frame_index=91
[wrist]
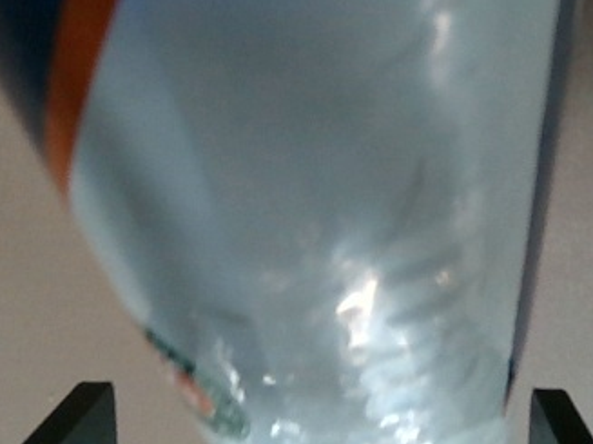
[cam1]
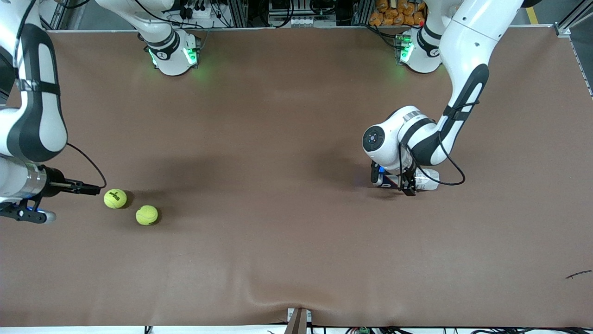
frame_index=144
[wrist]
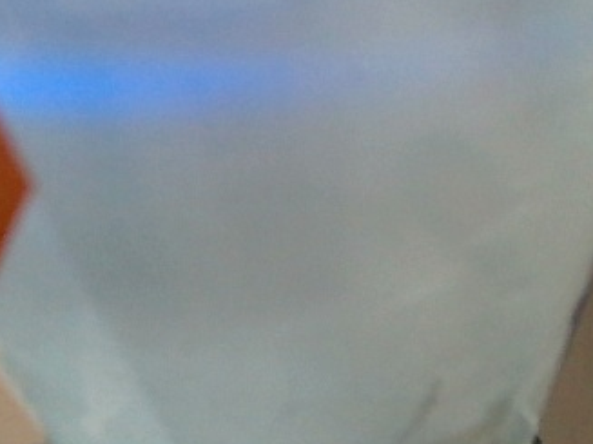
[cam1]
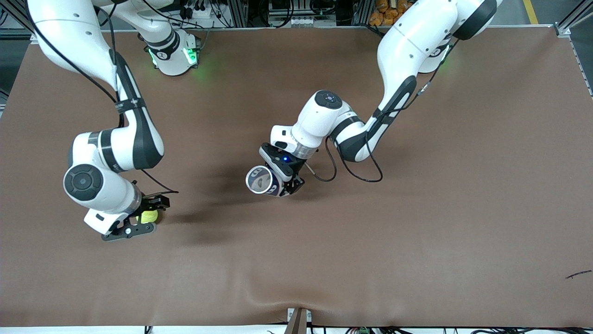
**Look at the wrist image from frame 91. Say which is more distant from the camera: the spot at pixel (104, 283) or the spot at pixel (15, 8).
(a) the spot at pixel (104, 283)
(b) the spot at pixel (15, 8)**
a

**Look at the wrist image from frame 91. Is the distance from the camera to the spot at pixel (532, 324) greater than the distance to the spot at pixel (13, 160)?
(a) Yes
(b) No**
a

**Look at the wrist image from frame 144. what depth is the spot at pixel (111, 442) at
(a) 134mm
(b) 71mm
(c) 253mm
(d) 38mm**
a

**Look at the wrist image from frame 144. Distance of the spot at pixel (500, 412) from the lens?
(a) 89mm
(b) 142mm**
b

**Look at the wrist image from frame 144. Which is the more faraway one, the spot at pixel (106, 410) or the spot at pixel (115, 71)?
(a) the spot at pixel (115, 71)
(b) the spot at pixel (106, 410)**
a

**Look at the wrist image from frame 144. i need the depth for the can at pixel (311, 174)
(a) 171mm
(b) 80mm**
a

